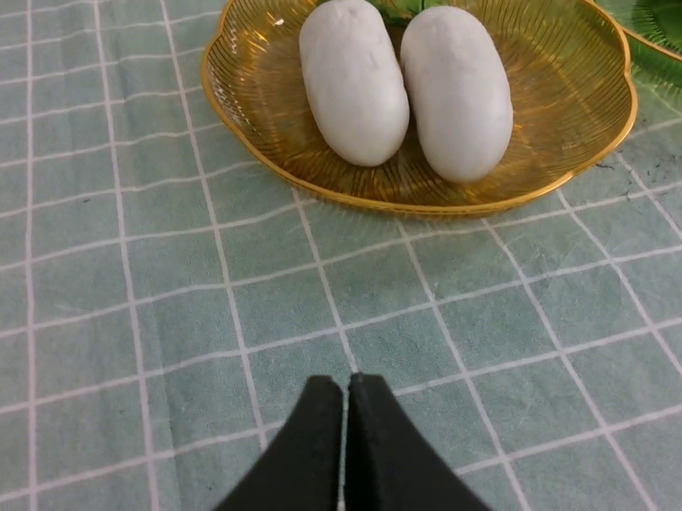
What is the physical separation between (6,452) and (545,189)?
26.7 centimetres

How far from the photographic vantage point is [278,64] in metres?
0.415

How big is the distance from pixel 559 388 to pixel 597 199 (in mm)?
122

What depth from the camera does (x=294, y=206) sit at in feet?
1.134

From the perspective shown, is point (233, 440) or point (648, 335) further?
point (648, 335)

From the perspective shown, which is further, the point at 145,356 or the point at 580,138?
the point at 580,138

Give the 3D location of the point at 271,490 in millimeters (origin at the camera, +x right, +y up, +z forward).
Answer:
(-8, -28, 77)

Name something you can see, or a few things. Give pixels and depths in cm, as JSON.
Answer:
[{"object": "amber plate", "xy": [585, 121], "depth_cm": 37.6}, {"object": "radishes", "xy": [356, 85], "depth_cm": 33.5}]

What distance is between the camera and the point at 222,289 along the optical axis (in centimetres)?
31.5

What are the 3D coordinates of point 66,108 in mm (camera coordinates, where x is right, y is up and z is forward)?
(-170, 91, 398)

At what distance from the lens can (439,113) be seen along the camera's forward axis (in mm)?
332

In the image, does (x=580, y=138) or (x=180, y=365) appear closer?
(x=180, y=365)

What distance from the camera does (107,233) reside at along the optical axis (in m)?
0.336

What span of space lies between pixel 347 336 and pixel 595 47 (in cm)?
24.5

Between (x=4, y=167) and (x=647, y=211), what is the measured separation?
36.0 cm

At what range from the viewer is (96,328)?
30.2 centimetres

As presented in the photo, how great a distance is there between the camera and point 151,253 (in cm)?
32.7

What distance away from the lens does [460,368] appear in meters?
0.292
